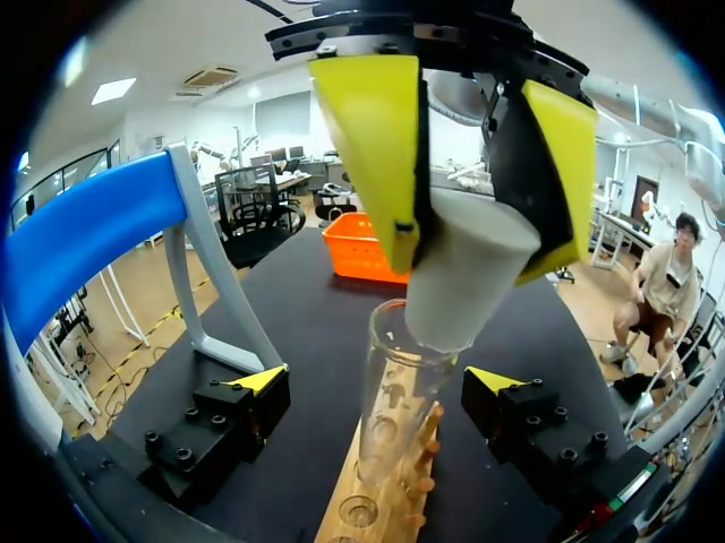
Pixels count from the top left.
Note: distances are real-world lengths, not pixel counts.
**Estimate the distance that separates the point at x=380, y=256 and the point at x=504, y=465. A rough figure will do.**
37 centimetres

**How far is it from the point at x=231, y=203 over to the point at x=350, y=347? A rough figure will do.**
152 centimetres

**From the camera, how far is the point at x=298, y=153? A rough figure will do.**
475 centimetres

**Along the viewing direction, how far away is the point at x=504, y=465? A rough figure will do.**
16 centimetres

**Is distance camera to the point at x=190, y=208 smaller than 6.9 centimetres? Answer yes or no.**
no

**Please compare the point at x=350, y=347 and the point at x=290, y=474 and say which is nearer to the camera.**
the point at x=290, y=474

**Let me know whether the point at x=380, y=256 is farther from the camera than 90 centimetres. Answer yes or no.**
no

